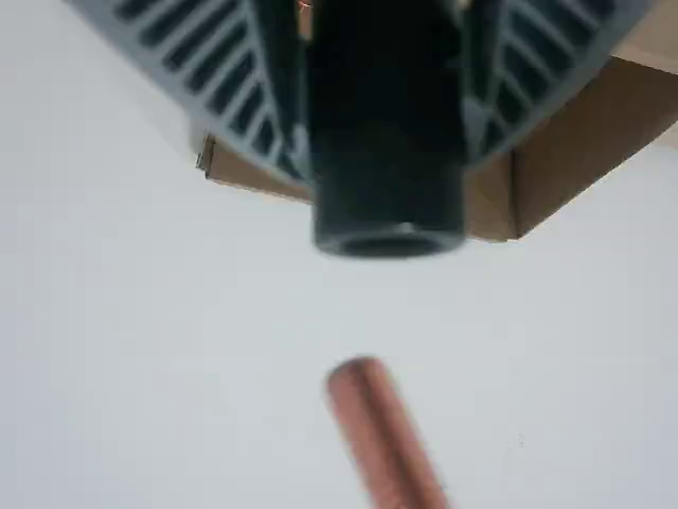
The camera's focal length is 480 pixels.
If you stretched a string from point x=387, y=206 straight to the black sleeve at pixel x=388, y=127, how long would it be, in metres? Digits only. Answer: 0.012
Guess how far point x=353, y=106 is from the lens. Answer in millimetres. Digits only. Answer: 75
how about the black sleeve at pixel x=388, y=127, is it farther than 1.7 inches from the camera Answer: yes
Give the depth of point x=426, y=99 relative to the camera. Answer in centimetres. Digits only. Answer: 7.5
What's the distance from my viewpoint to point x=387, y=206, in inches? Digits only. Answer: 2.9
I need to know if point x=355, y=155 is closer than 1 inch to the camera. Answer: no
